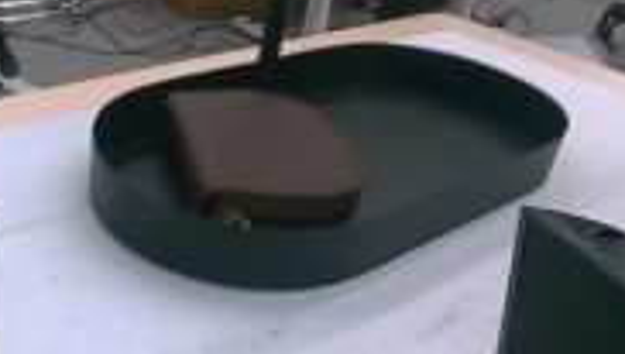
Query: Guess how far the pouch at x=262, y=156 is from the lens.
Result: 13.6 inches
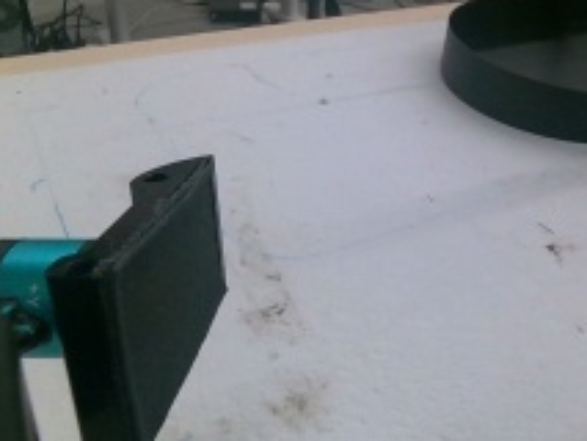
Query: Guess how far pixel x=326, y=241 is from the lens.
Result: 9.4 inches
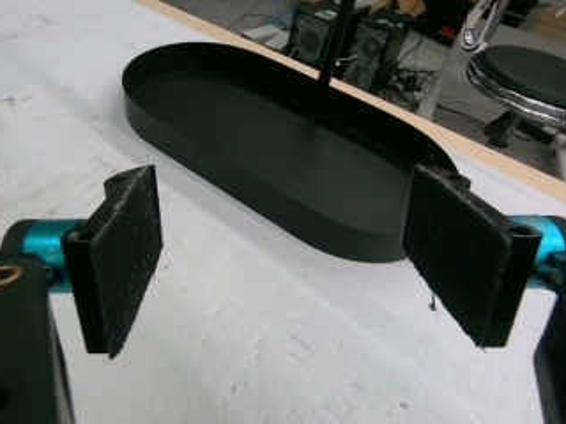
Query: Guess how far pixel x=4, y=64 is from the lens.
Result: 13.5 inches
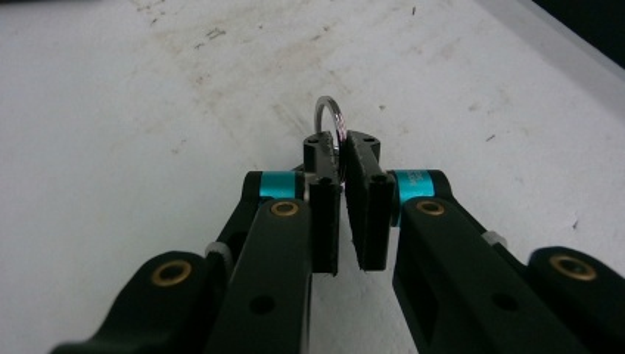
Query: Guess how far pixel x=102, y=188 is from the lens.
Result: 4.7 inches
